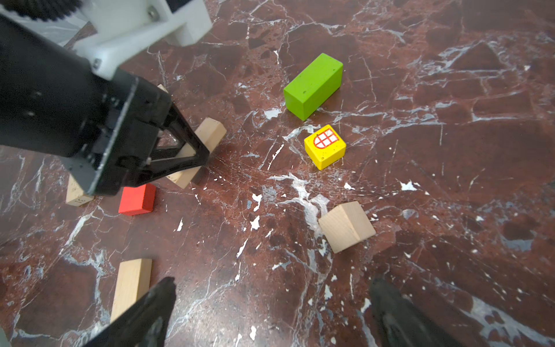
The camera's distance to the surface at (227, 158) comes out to 22.8 centimeters.
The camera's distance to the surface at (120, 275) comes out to 18.8 centimeters.
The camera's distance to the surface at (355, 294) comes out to 15.3 centimeters.
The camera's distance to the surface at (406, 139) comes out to 19.0 centimeters.
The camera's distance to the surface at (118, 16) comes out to 11.6 centimeters.
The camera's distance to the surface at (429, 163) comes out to 17.7 centimeters.
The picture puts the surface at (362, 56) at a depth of 24.0 centimeters.
